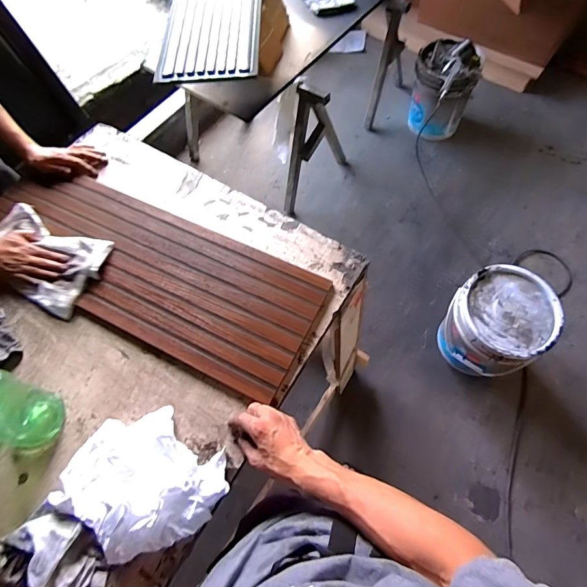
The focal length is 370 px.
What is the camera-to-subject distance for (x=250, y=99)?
1296 mm

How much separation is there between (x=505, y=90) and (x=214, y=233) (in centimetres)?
195.2

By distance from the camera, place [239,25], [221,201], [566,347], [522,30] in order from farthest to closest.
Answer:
1. [522,30]
2. [566,347]
3. [239,25]
4. [221,201]

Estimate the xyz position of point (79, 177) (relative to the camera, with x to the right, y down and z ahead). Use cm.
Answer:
(-47.9, -26.8, 86.9)

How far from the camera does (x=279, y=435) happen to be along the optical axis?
552 mm

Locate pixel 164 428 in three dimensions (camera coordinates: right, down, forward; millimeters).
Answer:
(-194, 205, 611)

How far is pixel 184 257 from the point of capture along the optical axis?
29.57 inches

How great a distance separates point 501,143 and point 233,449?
6.580ft

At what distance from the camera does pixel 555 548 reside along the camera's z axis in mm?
1187

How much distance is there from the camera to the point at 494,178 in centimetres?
175.1

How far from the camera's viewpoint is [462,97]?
1.613 m

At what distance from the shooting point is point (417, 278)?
1.559 m

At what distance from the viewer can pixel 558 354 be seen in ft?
4.600

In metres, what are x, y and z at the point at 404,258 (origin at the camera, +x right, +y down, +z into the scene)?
(0.493, -0.159, 1.581)

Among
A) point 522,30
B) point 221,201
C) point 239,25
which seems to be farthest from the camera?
point 522,30

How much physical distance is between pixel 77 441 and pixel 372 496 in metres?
0.477

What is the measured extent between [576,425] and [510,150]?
1.342 m

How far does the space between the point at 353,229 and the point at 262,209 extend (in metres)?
0.953

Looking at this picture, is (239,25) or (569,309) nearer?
(239,25)

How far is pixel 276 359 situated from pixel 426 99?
1539 millimetres

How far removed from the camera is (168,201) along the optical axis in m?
0.844

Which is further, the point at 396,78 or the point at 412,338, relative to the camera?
the point at 396,78

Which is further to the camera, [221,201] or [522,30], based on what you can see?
[522,30]
